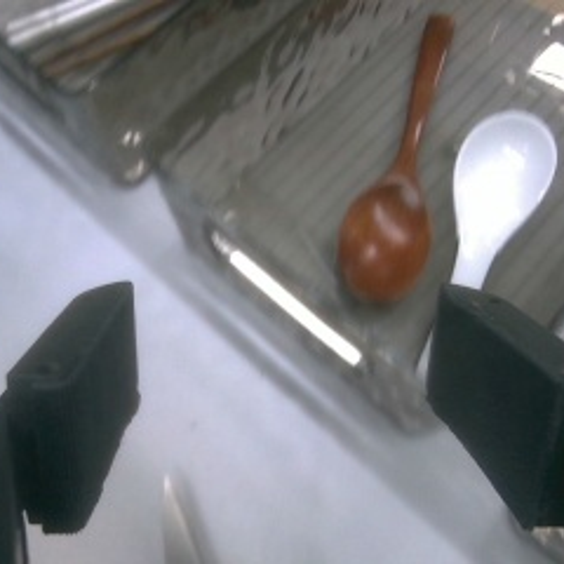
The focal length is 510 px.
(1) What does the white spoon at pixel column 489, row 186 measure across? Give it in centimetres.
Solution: The real width of the white spoon at pixel column 489, row 186 is roughly 3.6 centimetres.
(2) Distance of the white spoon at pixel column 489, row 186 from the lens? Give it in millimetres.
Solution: The white spoon at pixel column 489, row 186 is at a depth of 237 millimetres.
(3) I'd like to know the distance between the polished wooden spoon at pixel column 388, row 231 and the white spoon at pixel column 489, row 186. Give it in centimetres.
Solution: The straight-line distance between the polished wooden spoon at pixel column 388, row 231 and the white spoon at pixel column 489, row 186 is 5.5 centimetres.
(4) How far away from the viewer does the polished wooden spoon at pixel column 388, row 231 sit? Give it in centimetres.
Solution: In this image, the depth of the polished wooden spoon at pixel column 388, row 231 is roughly 22.8 centimetres.
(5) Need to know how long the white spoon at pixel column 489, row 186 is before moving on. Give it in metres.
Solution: At its longest, the white spoon at pixel column 489, row 186 measures roughly 0.081 metres.
